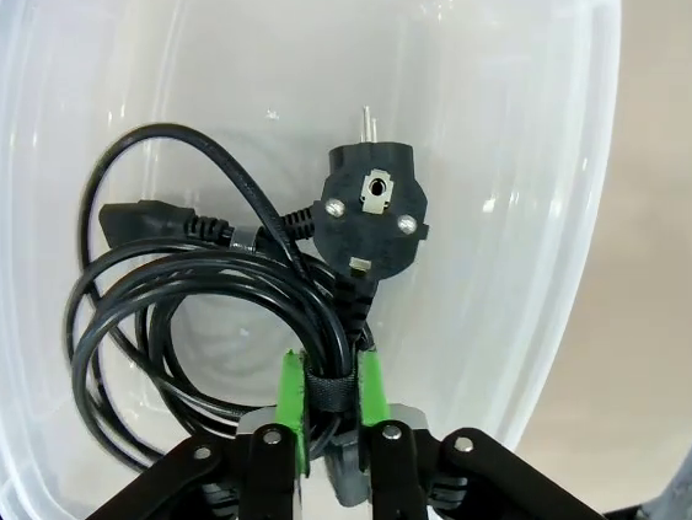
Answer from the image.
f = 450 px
Q: closer one? the round plug at (373, 204) / the surface at (128, 54)
A: The round plug at (373, 204).
Q: Using depth, how far is the surface at (161, 475) from the surface at (59, 449)? Round it.
A: ~15 cm.
Q: What's farther from the viewpoint: the surface at (623, 296) or the surface at (224, 315)?
A: The surface at (623, 296).
Q: Compute the depth of the surface at (161, 475) in camera coordinates. Round it.
A: ~9 cm.
Q: If I'm looking through this camera, how far away is the surface at (59, 449)? Round it.
A: ~18 cm.
Q: Nearer to camera: the surface at (214, 81), or the surface at (494, 162)?
A: The surface at (214, 81).
